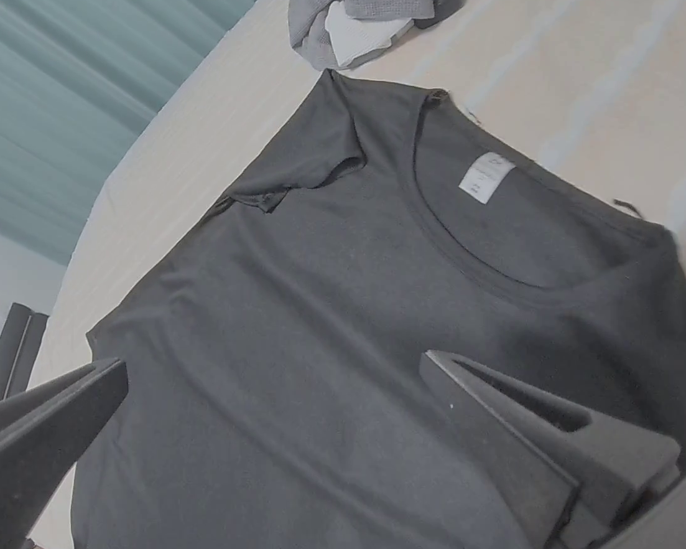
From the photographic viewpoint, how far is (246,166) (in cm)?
35.7

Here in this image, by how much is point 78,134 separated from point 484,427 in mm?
1983

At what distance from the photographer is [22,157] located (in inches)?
46.68

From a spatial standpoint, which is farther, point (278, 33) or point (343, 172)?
point (278, 33)

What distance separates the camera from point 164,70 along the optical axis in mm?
1152

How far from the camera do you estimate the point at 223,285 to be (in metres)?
0.31

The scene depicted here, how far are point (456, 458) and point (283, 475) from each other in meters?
0.11

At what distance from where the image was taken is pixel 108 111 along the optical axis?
120.0 cm

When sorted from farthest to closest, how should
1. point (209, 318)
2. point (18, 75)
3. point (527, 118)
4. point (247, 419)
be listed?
point (18, 75), point (209, 318), point (247, 419), point (527, 118)

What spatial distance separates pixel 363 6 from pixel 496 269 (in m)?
0.27

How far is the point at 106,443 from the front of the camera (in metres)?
0.32

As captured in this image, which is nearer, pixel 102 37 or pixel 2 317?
pixel 102 37

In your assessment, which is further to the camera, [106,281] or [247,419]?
[106,281]

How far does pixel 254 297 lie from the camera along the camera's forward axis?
273 millimetres

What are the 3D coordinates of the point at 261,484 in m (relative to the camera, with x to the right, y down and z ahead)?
(-0.046, 0.141, 0.198)

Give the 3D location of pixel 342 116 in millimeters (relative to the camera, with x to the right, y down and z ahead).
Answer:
(4, -144, 276)

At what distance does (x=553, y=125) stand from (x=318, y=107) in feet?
0.72

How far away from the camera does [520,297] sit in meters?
0.16

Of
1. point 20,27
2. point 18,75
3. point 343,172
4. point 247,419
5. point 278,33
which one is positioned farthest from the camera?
point 18,75

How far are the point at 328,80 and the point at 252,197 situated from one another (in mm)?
151

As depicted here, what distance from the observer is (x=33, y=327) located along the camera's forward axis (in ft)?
5.26

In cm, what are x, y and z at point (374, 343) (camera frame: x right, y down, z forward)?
(1.9, 4.1, 19.6)

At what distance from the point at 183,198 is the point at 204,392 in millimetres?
344
